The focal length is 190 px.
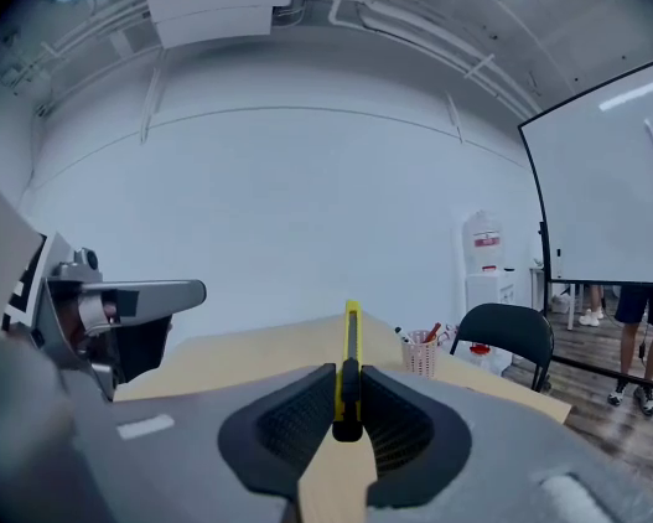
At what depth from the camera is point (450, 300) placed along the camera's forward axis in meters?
1.17

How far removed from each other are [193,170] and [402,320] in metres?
1.53

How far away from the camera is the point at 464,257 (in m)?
1.21

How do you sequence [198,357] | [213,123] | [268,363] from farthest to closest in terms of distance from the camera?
[213,123] → [198,357] → [268,363]

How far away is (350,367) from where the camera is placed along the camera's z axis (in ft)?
0.33

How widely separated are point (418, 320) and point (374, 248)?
0.57 m

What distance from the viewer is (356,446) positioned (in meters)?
0.20

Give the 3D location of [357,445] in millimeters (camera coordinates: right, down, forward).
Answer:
(39, 278, 206)

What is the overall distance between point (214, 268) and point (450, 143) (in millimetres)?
1947

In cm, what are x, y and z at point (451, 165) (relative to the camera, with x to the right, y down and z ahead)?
(98.3, -80.0, 123.5)

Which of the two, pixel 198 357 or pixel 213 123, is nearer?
pixel 198 357

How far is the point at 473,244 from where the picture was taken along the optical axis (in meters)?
1.12

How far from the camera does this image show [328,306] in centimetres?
102.0

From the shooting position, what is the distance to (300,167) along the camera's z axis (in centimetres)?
102.4

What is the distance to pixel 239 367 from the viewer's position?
51.8cm

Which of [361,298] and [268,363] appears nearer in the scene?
[268,363]

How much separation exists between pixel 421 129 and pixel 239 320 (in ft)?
5.96

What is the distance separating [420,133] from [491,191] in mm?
887

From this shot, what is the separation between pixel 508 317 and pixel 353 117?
143.5 centimetres

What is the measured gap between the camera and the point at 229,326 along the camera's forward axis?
91.9 cm

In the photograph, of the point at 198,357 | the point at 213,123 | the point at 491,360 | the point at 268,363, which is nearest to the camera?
the point at 268,363

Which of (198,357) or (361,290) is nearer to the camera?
(198,357)

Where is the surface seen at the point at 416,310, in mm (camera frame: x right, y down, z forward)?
(594, 321, 1117)
